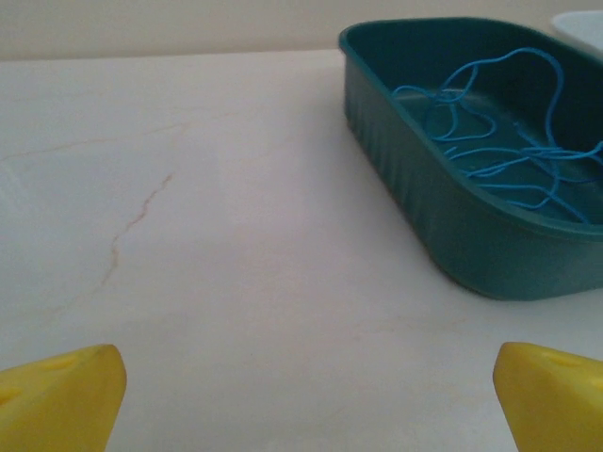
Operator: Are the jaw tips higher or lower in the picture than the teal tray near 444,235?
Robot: Lower.
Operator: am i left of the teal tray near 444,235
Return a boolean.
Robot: True
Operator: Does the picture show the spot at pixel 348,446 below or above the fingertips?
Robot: Below.
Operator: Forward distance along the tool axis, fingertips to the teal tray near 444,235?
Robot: Approximately 0.091 m.
